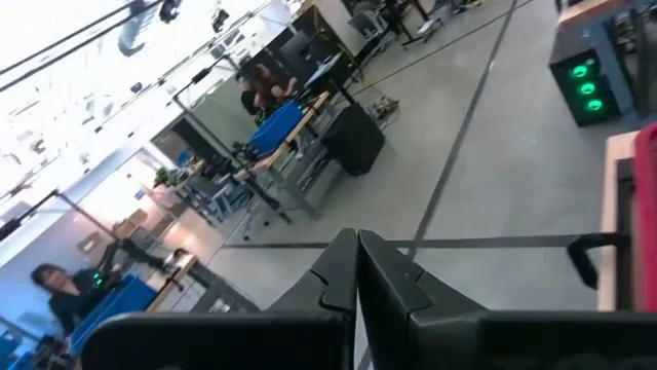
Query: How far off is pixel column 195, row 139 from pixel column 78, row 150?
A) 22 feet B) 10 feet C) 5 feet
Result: C)
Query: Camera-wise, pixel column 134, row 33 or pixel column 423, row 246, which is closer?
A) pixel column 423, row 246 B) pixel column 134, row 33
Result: A)
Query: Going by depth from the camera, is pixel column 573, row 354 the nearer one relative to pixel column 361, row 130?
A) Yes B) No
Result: A)
